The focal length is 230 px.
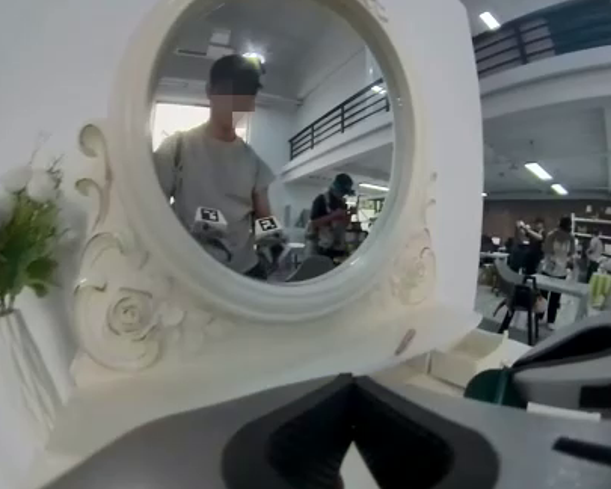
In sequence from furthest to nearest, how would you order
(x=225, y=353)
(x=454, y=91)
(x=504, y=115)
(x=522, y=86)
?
(x=504, y=115) > (x=522, y=86) > (x=454, y=91) > (x=225, y=353)

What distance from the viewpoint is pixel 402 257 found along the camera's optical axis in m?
0.435

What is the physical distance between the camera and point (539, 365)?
91mm

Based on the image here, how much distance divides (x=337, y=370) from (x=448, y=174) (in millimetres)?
532

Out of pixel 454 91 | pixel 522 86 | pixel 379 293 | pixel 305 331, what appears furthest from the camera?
pixel 522 86

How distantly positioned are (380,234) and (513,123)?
3232mm

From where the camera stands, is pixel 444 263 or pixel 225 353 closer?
pixel 225 353

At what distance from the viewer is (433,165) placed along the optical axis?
0.458 m

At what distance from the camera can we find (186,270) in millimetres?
276

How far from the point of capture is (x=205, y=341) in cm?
30.1

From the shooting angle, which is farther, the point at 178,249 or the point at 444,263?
the point at 444,263

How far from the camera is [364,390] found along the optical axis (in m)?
0.085

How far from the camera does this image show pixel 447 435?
3.9cm

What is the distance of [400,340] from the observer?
0.337 m

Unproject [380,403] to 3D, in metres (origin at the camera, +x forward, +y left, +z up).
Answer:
(0.072, -0.027, -0.062)

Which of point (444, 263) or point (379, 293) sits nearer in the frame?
point (379, 293)

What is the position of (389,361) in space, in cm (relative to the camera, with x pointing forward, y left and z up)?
(28.5, -11.6, -16.9)

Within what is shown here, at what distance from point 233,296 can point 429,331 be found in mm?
343

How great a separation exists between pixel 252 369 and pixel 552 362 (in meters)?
0.341

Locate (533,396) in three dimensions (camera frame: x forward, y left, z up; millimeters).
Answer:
(84, -146, -101)

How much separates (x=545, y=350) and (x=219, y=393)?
0.340 m

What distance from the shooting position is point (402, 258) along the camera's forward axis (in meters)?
0.436

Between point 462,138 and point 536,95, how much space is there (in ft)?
7.805
